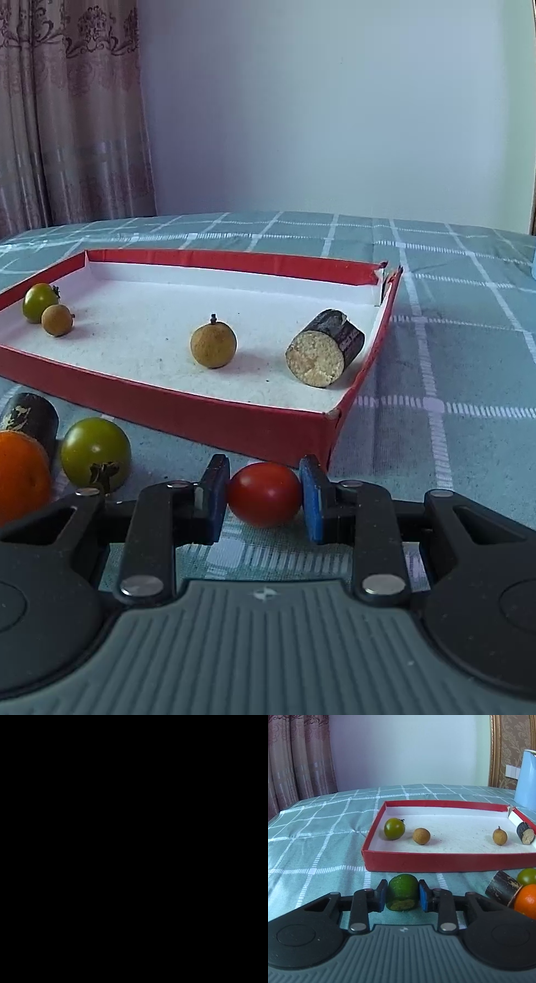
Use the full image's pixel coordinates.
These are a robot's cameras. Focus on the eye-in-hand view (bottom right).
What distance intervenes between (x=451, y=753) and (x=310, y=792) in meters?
0.993

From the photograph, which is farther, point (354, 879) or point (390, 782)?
point (390, 782)

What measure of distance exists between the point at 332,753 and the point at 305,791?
0.460m

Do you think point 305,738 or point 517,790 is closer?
point 517,790

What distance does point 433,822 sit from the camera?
11.85 inches

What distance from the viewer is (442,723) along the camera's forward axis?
775 millimetres

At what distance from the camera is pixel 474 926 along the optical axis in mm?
56

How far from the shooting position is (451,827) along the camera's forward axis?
0.931ft

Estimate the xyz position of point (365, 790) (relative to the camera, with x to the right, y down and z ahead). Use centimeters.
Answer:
(-14.1, -22.5, 55.6)

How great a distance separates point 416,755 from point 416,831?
969mm

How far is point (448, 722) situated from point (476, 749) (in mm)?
284

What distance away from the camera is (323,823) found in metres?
0.325

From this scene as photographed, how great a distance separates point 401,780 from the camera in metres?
1.082

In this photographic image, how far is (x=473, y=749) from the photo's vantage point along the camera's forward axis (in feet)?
2.749

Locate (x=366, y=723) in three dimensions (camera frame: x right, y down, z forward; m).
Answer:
(-0.266, -0.925, 0.834)

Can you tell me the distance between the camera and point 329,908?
7.5 cm

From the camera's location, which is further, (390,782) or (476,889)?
(390,782)
